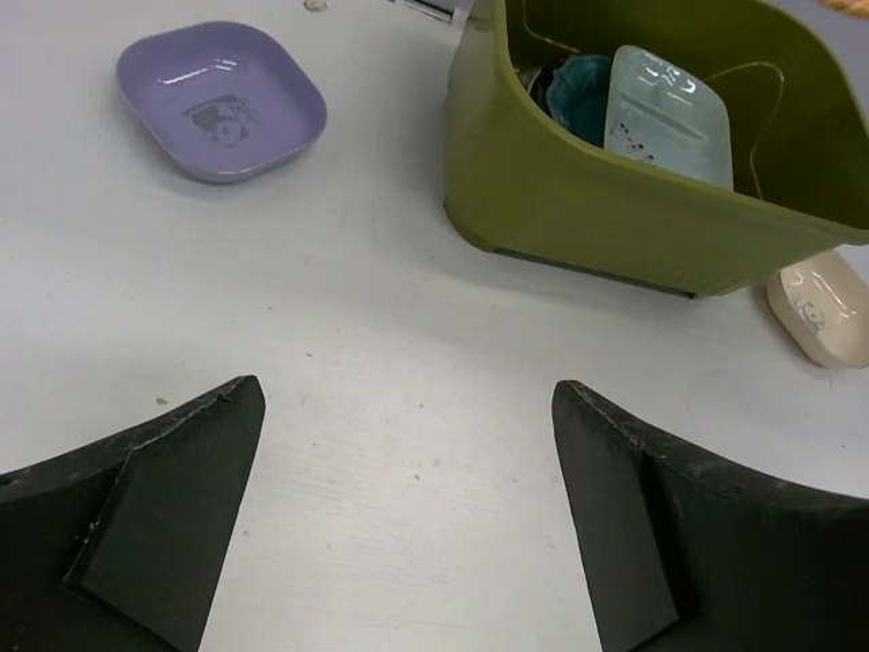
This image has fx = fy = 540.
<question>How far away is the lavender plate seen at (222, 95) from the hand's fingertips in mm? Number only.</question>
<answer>423</answer>
